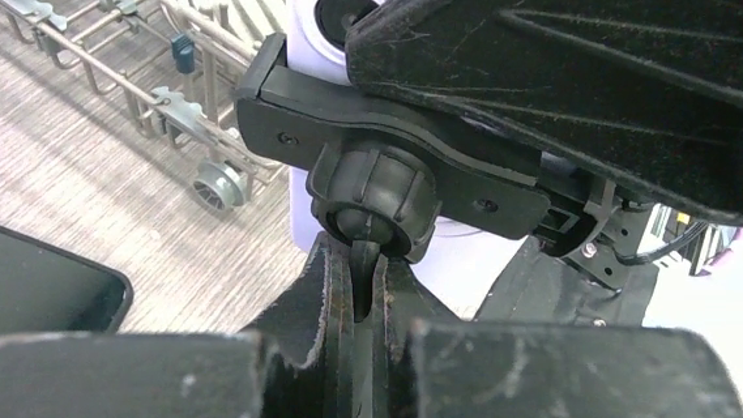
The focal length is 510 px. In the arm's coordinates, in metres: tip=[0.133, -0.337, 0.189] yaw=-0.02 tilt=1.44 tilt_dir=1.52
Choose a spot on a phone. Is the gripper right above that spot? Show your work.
Phone: at (18, 284)
Going straight down, the gripper lands at: (360, 251)
Gap right in the image ≈ -0.149 m
Gap up in the image ≈ 0.036 m (as if seen from straight overhead; perspective puts the point's pixel below the landing spot)
Image right, in the arm's axes = (cos(yaw), sin(yaw)) = (cos(-0.02), sin(-0.02)) = (1.000, -0.020)
Image up, in the arm's axes = (-sin(yaw), cos(yaw)) = (0.020, 1.000)
Move = gap right × image right + gap up × image up = -0.149 × (1.000, -0.020) + 0.036 × (0.020, 1.000) = (-0.148, 0.039) m
Target = tip + move = (0.133, -0.337) + (-0.148, 0.039) = (-0.015, -0.298) m
Distance to move = √((-0.148)² + 0.039²) = 0.153 m
Lined up (within 0.02 m)? 0.153 ≥ 0.02, so no
